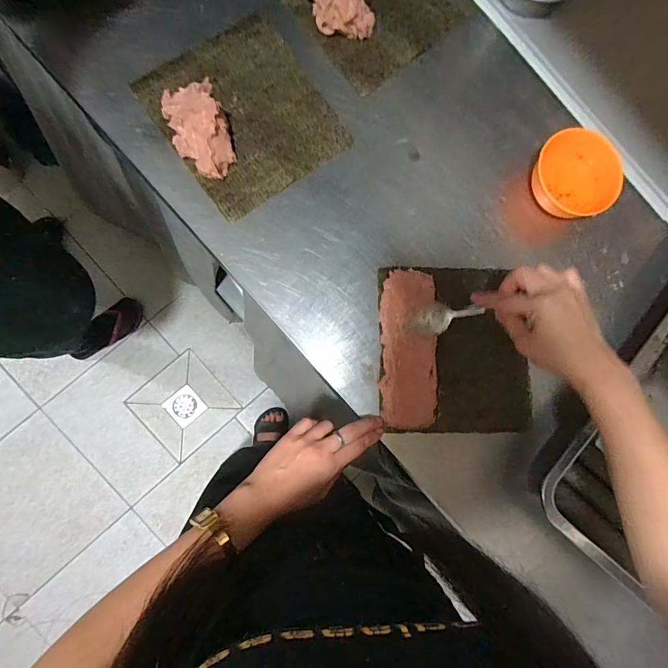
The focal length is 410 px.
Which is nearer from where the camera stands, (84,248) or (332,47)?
(332,47)

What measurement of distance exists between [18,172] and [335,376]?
1.31 m

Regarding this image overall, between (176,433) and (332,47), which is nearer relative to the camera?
(332,47)

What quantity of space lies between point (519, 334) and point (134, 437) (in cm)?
112.2

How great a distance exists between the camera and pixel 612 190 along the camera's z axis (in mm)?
521

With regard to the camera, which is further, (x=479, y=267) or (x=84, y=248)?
(x=84, y=248)

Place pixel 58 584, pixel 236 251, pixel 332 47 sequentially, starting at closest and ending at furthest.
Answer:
1. pixel 236 251
2. pixel 332 47
3. pixel 58 584

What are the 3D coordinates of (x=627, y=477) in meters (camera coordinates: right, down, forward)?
(0.243, 0.120, 0.331)

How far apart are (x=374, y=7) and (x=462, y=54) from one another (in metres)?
0.13

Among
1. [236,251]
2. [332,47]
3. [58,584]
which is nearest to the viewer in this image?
[236,251]

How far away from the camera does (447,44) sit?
56.1 centimetres

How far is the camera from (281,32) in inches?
20.83

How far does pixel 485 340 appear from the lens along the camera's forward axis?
0.49 meters

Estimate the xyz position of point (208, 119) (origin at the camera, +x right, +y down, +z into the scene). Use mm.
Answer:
(-137, -230, 461)

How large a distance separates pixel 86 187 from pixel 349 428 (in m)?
1.04

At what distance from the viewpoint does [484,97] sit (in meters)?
0.56

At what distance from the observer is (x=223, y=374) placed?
1.24 meters

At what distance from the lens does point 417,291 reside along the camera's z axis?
1.591 feet

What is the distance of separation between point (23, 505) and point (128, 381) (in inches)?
17.48

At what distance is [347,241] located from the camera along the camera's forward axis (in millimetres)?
499

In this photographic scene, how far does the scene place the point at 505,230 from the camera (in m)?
0.53

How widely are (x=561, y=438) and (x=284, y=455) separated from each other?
1.111 ft

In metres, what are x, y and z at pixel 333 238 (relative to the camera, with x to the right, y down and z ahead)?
(-0.001, -0.112, 0.498)
